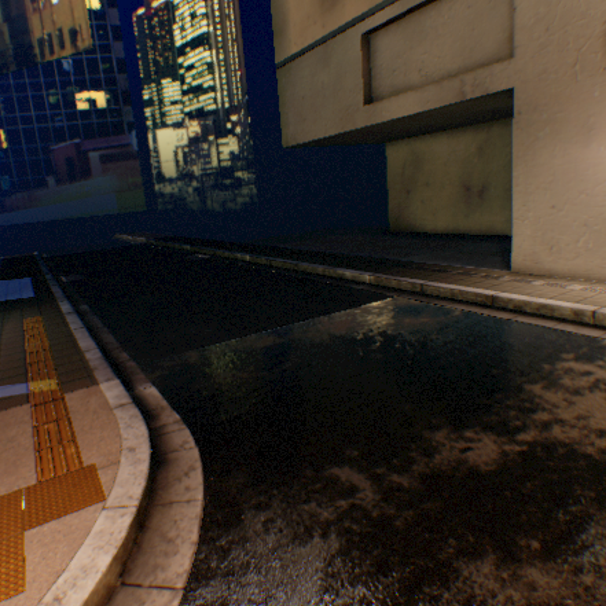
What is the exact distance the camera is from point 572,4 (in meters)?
7.01

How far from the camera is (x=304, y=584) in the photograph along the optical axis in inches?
99.5

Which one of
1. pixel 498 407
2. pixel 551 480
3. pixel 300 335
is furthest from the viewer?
pixel 300 335

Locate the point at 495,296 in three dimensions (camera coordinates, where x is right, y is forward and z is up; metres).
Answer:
(2.93, 7.27, 0.14)

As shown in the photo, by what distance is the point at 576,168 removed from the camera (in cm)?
752

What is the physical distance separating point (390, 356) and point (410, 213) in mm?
11637

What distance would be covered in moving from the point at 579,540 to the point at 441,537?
2.45ft

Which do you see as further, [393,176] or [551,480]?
[393,176]

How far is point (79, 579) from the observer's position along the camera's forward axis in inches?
90.5

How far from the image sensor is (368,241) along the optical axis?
1501cm

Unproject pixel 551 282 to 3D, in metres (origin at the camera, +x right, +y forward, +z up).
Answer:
(4.04, 7.82, 0.38)

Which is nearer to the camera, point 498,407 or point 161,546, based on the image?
point 161,546

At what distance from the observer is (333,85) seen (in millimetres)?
11560

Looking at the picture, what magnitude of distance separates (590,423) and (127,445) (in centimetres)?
381

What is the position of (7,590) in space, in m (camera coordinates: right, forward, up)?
(-1.56, 2.22, -1.51)

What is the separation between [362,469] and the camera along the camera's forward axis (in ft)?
11.5

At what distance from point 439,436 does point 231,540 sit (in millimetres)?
1940

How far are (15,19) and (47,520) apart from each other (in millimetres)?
30681

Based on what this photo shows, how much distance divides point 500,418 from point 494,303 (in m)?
3.55

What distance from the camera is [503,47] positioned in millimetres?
8224

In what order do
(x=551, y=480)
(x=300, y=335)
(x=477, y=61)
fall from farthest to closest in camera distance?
(x=477, y=61), (x=300, y=335), (x=551, y=480)

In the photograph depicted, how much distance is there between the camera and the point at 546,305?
6.67 meters

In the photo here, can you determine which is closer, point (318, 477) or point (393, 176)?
point (318, 477)
